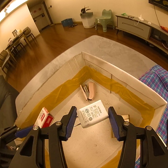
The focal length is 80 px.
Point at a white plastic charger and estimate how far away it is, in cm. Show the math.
Pixel: (92, 114)
Opposite edges: (79, 120), (105, 108)
Apparent span = sqrt((105 - 79)**2 + (120 - 108)**2) = 29 px
Actual span ~ 4.0 cm
Depth = focal length * actual span / apparent span = 80 * 4.0 / 29 = 11.0 cm
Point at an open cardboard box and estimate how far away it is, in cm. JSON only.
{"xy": [137, 80], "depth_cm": 12.1}
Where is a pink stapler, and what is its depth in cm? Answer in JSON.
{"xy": [89, 92], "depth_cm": 24.1}
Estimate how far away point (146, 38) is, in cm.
86.1
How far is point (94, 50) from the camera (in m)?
0.37
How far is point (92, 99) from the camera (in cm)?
23.0
